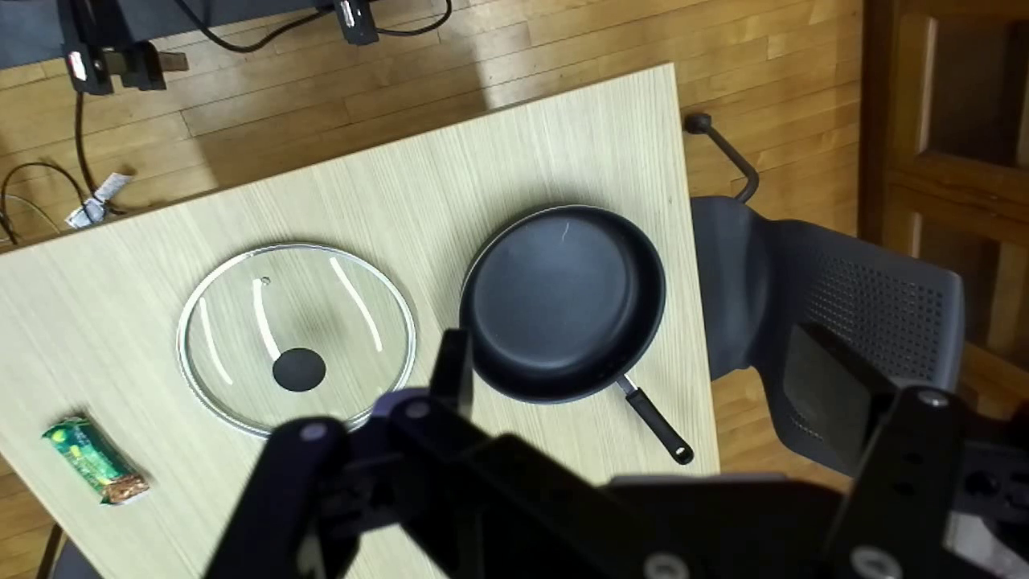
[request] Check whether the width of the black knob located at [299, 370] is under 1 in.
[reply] No.
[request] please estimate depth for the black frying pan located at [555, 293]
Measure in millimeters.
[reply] It's roughly 806 mm from the lens.
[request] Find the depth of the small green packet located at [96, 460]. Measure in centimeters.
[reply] The camera is 70.8 cm from the small green packet located at [96, 460].
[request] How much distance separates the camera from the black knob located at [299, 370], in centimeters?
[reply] The camera is 67.5 cm from the black knob located at [299, 370].
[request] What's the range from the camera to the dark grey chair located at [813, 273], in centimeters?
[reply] About 103.6 cm.
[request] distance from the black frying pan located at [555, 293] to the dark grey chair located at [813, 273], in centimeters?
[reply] Just about 52.1 cm.
